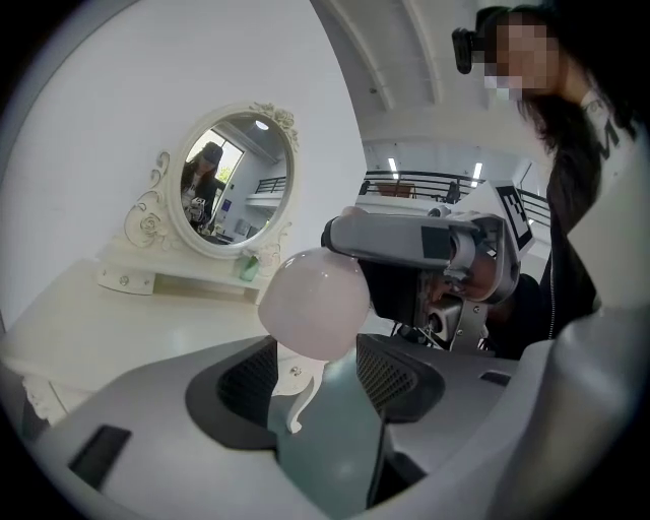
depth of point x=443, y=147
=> Roughly 299 centimetres from the viewpoint.
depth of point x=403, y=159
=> Roughly 401 centimetres from the viewpoint.
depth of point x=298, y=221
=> Roughly 79 centimetres from the viewpoint.
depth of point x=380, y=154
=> Roughly 422 centimetres from the viewpoint.
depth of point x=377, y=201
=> Roughly 297 centimetres from the viewpoint.
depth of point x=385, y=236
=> Roughly 8 centimetres from the viewpoint.
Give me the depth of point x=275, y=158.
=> 62 centimetres, roughly.
